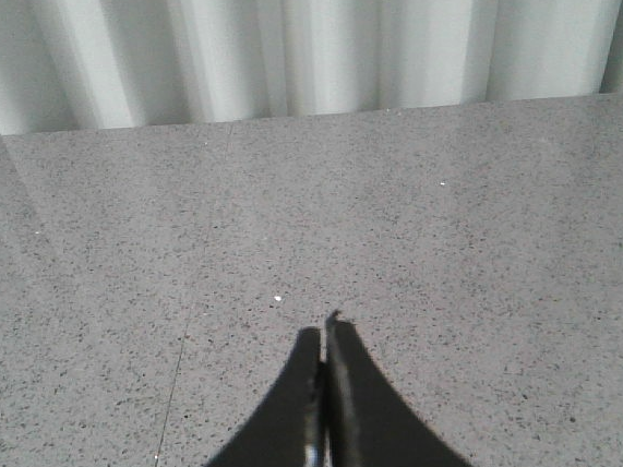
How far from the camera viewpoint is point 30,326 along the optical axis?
0.40 meters

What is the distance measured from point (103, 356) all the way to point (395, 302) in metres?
0.21

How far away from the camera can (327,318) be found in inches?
15.12

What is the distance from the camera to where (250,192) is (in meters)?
0.52

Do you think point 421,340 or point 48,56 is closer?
point 421,340

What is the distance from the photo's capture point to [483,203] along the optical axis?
482 millimetres

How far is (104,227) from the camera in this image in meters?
0.49

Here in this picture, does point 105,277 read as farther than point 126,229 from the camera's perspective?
No

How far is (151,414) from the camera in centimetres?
33.3

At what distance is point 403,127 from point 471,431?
0.38m

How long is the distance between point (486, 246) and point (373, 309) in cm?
11.6

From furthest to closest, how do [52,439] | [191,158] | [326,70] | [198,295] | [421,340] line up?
[326,70] > [191,158] > [198,295] > [421,340] > [52,439]

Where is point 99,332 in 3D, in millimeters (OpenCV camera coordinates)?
(-150, 70, 388)

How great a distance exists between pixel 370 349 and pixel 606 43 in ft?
1.64

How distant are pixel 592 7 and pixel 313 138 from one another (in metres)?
0.34

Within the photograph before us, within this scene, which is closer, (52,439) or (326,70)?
(52,439)

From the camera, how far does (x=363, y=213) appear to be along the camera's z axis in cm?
48.1

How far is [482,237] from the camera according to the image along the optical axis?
445 mm

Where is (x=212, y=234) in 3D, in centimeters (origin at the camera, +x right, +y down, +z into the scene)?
(-8.7, 0.0, 47.0)

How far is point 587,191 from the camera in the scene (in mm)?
486

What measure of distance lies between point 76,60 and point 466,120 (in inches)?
17.68

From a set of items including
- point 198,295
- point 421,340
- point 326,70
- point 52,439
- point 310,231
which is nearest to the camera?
point 52,439

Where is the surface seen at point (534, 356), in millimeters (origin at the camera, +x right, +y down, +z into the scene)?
(143, 79, 349)
